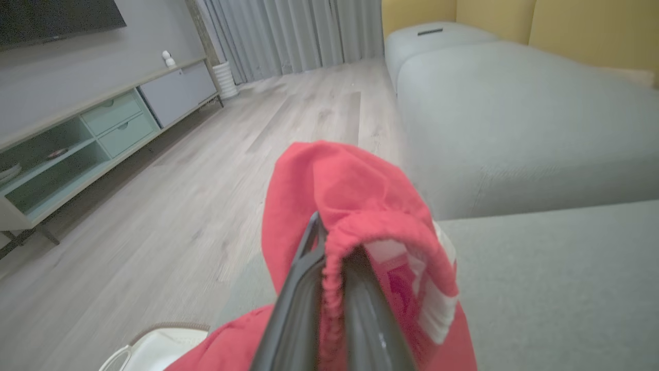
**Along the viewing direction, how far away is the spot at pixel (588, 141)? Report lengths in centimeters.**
Approx. 45.5 centimeters.

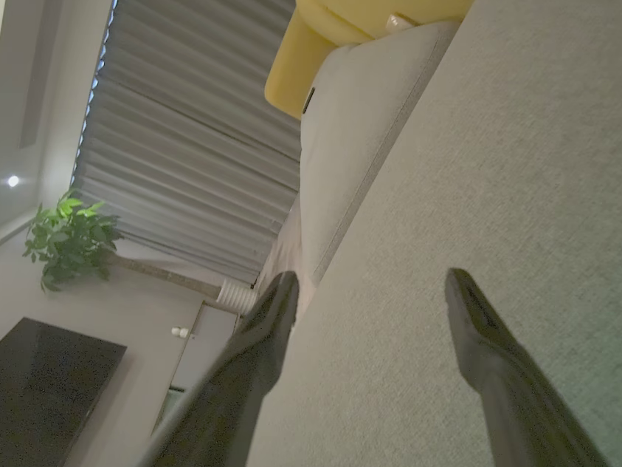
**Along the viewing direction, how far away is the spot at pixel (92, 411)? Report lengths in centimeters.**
Approx. 250.5 centimeters.

